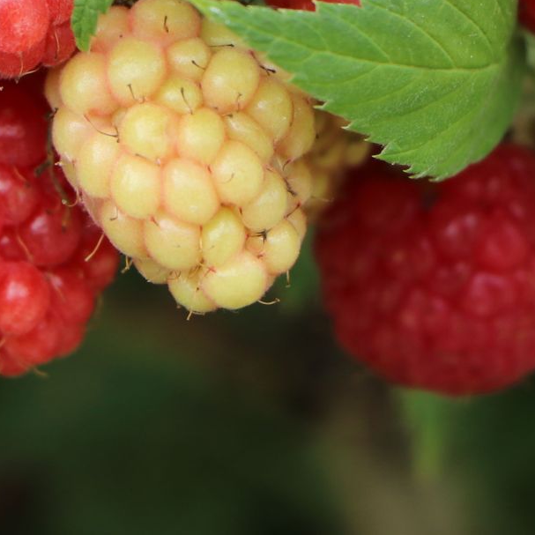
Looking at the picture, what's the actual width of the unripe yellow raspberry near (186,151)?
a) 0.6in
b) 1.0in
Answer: a
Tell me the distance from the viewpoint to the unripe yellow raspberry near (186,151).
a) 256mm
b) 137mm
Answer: b
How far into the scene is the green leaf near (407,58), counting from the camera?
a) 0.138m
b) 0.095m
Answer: a
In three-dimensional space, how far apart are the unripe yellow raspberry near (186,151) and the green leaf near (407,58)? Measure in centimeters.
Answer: 1.5cm
